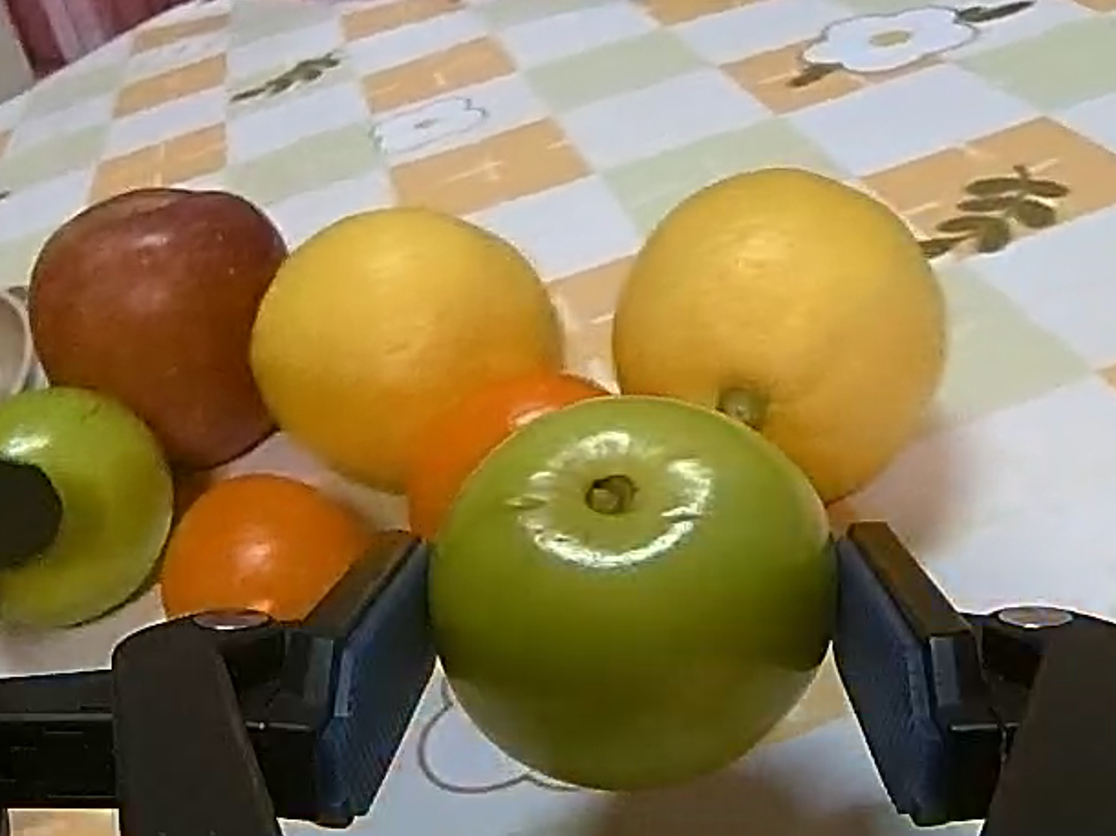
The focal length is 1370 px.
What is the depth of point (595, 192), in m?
0.378
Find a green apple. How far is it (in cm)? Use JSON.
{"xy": [630, 588], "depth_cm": 12.5}
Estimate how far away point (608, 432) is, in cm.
13.6
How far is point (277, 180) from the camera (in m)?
0.453
